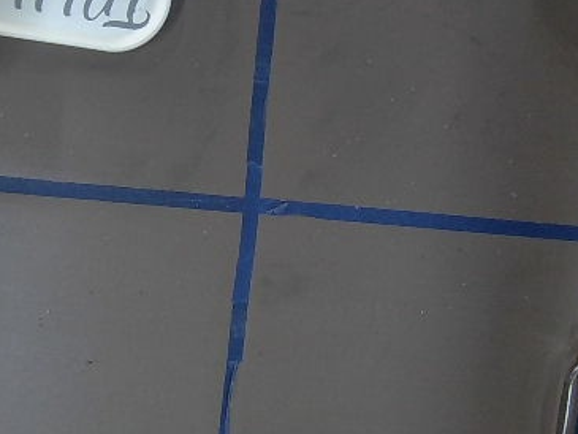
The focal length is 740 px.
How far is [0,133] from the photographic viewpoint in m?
0.433

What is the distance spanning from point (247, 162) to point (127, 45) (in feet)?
0.329

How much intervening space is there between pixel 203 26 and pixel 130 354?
0.680 feet

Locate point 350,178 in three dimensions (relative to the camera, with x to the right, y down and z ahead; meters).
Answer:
(0.038, -0.024, 0.465)

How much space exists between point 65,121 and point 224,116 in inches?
3.78

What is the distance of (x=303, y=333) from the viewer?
470 millimetres

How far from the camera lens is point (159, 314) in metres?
0.456

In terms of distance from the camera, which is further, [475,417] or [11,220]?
[475,417]

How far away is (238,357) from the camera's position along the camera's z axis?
1.528ft

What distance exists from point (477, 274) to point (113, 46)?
0.267m

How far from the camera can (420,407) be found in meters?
0.485

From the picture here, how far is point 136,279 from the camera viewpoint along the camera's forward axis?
1.484 ft

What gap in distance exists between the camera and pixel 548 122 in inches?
18.86

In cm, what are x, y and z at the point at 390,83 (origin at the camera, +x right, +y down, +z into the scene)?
(6.1, -8.2, 46.3)

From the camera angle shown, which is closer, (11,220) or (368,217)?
(11,220)

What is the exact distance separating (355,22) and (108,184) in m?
0.179

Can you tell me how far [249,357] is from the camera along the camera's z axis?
46.7 centimetres

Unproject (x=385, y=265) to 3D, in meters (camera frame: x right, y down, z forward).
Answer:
(0.061, 0.031, 0.473)

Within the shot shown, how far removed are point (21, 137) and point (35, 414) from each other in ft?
0.571

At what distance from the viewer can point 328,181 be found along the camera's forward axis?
0.463m
